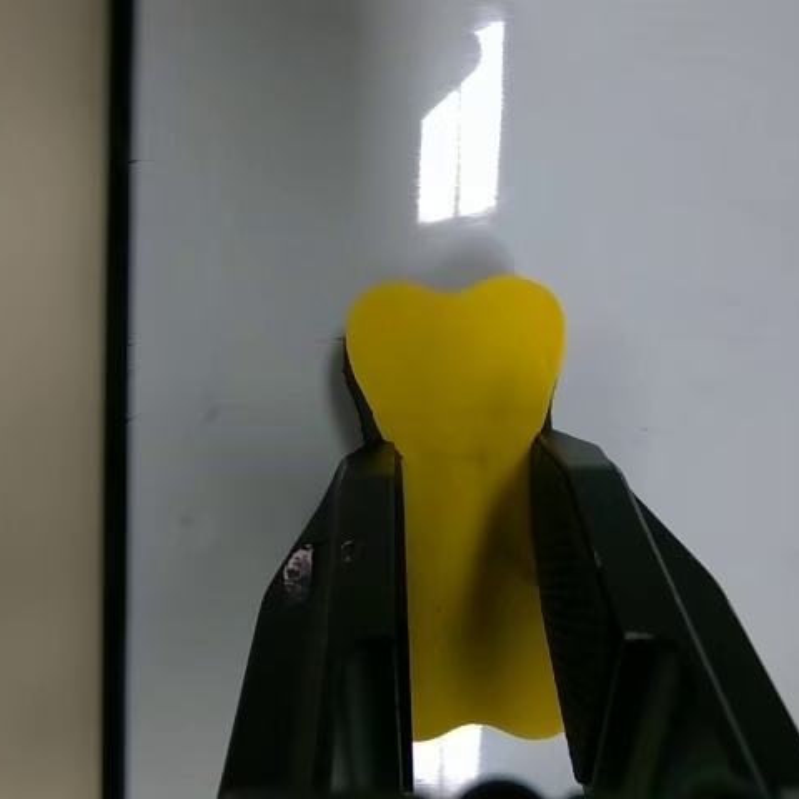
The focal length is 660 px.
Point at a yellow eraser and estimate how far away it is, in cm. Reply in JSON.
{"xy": [456, 358], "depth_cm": 9.4}
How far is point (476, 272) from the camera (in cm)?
11.1
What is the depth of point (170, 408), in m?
0.106
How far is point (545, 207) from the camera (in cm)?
11.1
